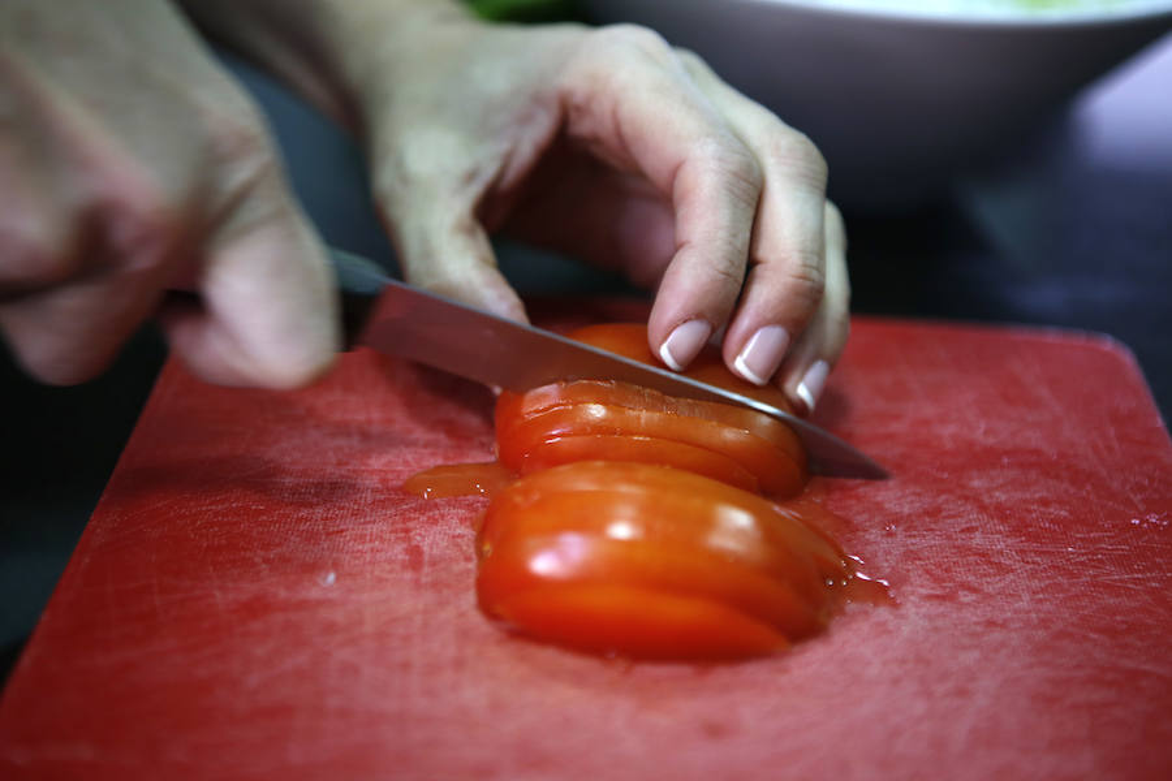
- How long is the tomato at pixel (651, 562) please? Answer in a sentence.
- The span of the tomato at pixel (651, 562) along its longest direction is 67 mm.
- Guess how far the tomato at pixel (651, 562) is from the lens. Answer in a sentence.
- Along the camera's viewing axis, the tomato at pixel (651, 562) is 253 mm out.
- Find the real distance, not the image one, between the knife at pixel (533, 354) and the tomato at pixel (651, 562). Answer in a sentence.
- The 3D distance between the knife at pixel (533, 354) and the tomato at pixel (651, 562) comes to 57 mm.
